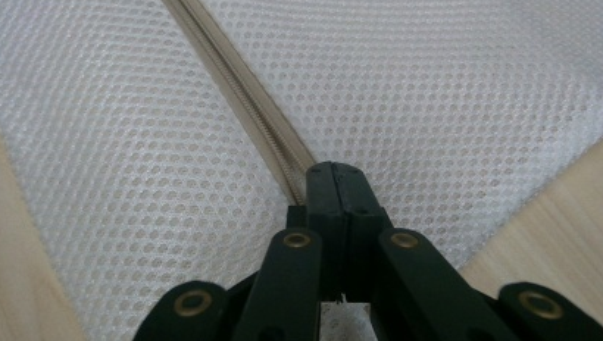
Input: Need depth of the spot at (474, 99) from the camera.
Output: 12.1 cm
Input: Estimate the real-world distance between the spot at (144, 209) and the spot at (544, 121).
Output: 14.8 cm
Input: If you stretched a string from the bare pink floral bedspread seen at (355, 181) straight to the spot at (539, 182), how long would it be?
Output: no bare pink floral bedspread visible
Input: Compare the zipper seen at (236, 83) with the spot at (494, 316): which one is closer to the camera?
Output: the spot at (494, 316)
